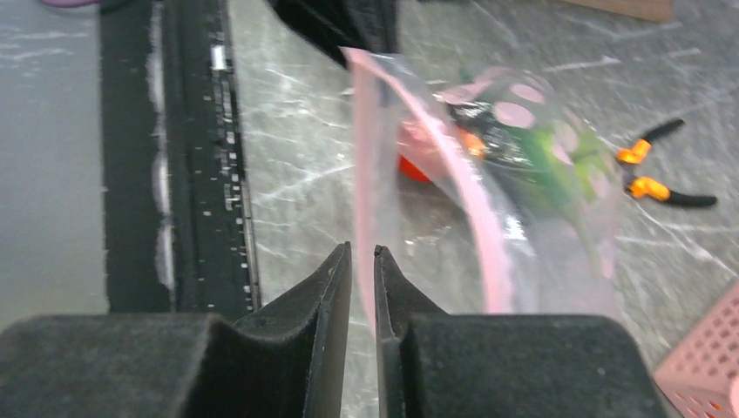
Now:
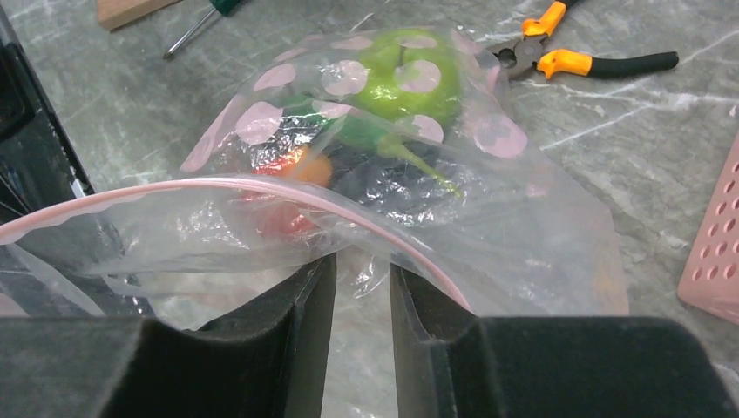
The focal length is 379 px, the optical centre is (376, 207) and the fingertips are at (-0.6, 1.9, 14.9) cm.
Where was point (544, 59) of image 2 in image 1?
[636, 182]
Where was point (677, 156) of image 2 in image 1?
[685, 287]
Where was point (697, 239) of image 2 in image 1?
[679, 345]
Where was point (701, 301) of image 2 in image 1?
[669, 385]
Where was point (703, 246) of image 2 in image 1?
[684, 350]
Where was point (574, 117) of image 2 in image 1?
[634, 226]
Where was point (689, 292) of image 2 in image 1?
[666, 377]
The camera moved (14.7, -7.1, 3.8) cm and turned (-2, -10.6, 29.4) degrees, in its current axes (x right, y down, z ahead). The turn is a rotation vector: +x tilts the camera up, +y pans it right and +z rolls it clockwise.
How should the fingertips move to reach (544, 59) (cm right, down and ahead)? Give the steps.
Match in image 1: (636, 182)
Lens distortion: small
With the camera's turn undone = (636, 182) rotated by (2, 10.6, -29.4) degrees = (695, -1)
Parallax in x = 695 - 544 = 151 px
Pixels from centre = 695 - 376 = 319 px
Depth = (focal length · move right - pixels from centre · move ahead) / parallax = (379 · 14.7 - 319 · 3.8) / 151 = (5571.3 - 1212.2) / 151 = 4359.1 / 151 = 28.9 cm
Right of the camera = (x - centre x) · depth / focal length = (544 - 376) · 28.9 / 379 = 12.8 cm
Down from the camera = (y - centre y) · depth / focal length = (59 - 207) · 28.9 / 379 = -11.3 cm
Offset = (right, down, depth) - fingertips = (12.8, -11.3, 28.9) - (-0.6, 1.9, 14.9) = (13.4, -13.2, 14.0) cm
Would closing now pinch that exact spot? no
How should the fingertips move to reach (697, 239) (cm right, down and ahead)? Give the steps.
Match in image 1: (679, 345)
Lens distortion: small
With the camera's turn undone = (679, 345) rotated by (2, 10.6, -29.4) degrees = (846, 139)
Parallax in x = 846 - 697 = 149 px
Pixels from centre = 846 - 376 = 470 px
Depth = (focal length · move right - pixels from centre · move ahead) / parallax = (379 · 14.7 - 470 · 3.8) / 149 = (5571.3 - 1786) / 149 = 3785.3 / 149 = 25.4 cm
Right of the camera ≈ 21.8 cm
Down from the camera ≈ 2.2 cm
Offset = (right, down, depth) - fingertips = (21.8, 2.2, 25.4) - (-0.6, 1.9, 14.9) = (22.4, 0.3, 10.5) cm
Would closing now pinch that exact spot? no
